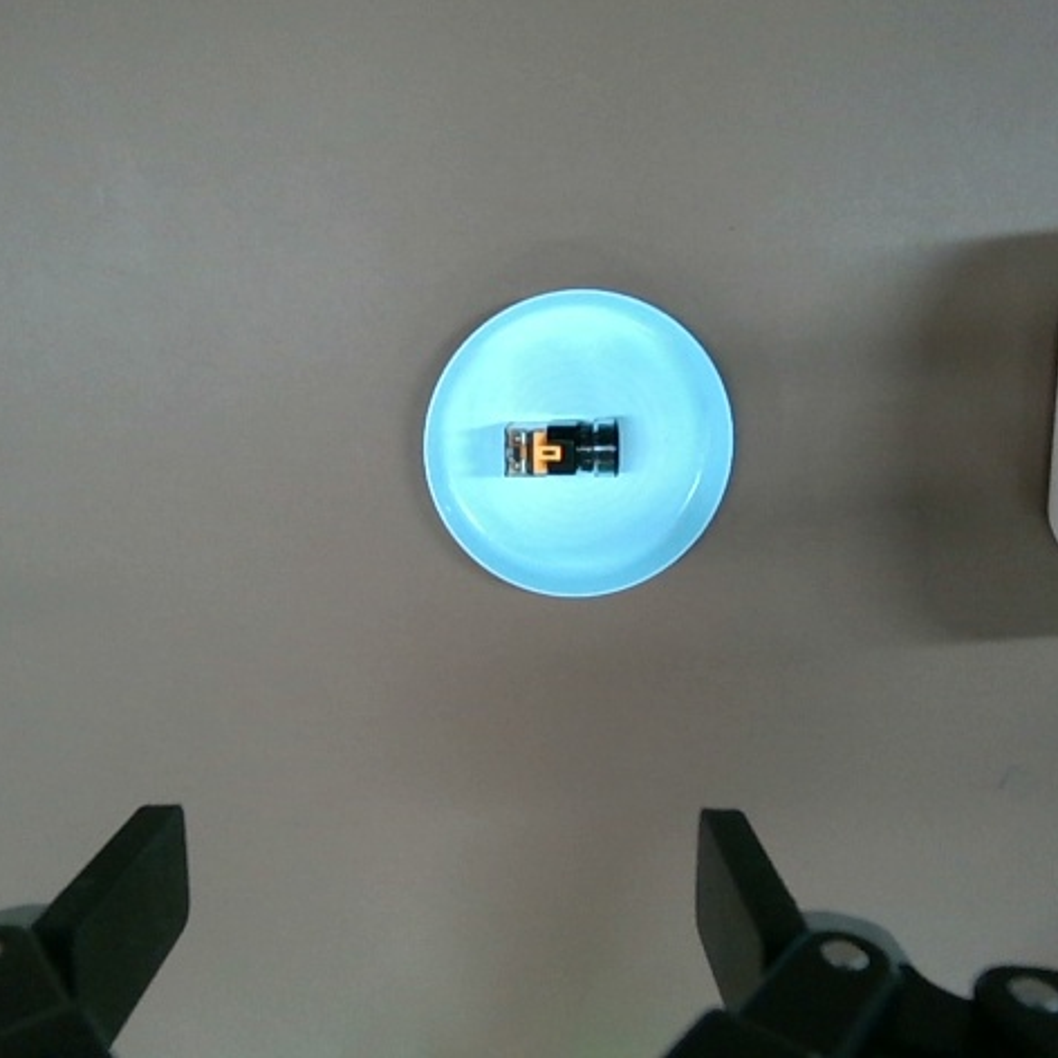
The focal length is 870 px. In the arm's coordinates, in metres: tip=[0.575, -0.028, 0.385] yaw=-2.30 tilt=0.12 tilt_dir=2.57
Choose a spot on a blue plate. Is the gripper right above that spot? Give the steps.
Blue plate: pixel (489, 521)
Going straight down, the gripper lands at: (467, 503)
Error right in the picture ≈ 0.013 m
Error up in the picture ≈ -0.012 m
Picture right, in the arm's axes = (cos(yaw), sin(yaw)) = (cos(-2.30), sin(-2.30)) = (-0.666, -0.746)
Picture up, in the arm's axes = (-sin(yaw), cos(yaw)) = (0.746, -0.666)
Move = error right × picture right + error up × picture up = 0.013 × (-0.666, -0.746) + (-0.012) × (0.746, -0.666) = (-0.018, -0.002) m
Target = tip + move = (0.575, -0.028) + (-0.018, -0.002) = (0.557, -0.030) m
Distance to move = √((-0.018)² + (-0.002)²) = 0.018 m
Lined up (within 0.02 m)? 0.018 < 0.02, so yes
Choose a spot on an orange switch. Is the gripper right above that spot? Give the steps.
Orange switch: pixel (563, 449)
Going straight down, the gripper lands at: (467, 503)
Error right in the picture ≈ 0.057 m
Error up in the picture ≈ 0.035 m
Picture right, in the arm's axes = (cos(yaw), sin(yaw)) = (cos(-2.30), sin(-2.30)) = (-0.666, -0.746)
Picture up, in the arm's axes = (-sin(yaw), cos(yaw)) = (0.746, -0.666)
Move = error right × picture right + error up × picture up = 0.057 × (-0.666, -0.746) + 0.035 × (0.746, -0.666) = (-0.012, -0.066) m
Target = tip + move = (0.575, -0.028) + (-0.012, -0.066) = (0.563, -0.094) m
Distance to move = √((-0.012)² + (-0.066)²) = 0.067 m
Lined up (within 0.02 m)? 0.067 ≥ 0.02, so no
